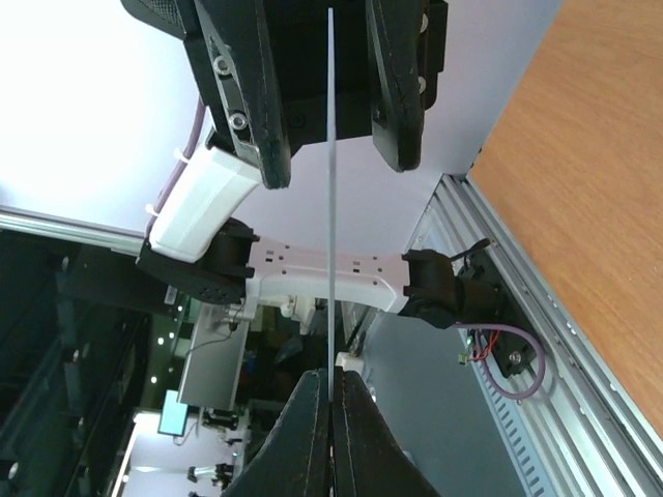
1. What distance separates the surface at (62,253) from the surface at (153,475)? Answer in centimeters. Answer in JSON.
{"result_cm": 208.2}
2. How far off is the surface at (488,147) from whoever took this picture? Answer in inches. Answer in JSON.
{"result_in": 26.1}
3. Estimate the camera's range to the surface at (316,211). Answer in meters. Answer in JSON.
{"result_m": 0.831}
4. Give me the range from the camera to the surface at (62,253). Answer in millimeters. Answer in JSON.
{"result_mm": 3554}
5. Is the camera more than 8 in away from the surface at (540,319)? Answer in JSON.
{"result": true}
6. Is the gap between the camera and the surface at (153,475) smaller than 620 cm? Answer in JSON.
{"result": true}
